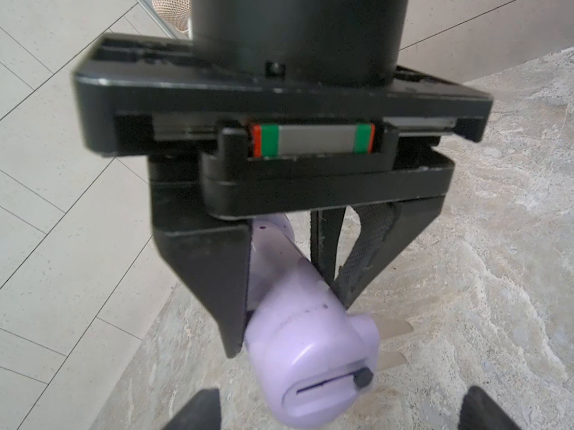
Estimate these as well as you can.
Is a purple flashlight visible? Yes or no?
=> yes
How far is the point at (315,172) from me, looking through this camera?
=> 8.6 cm
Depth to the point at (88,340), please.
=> 59.1 cm
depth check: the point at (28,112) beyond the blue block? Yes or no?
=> not found
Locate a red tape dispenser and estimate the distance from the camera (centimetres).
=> not in the image
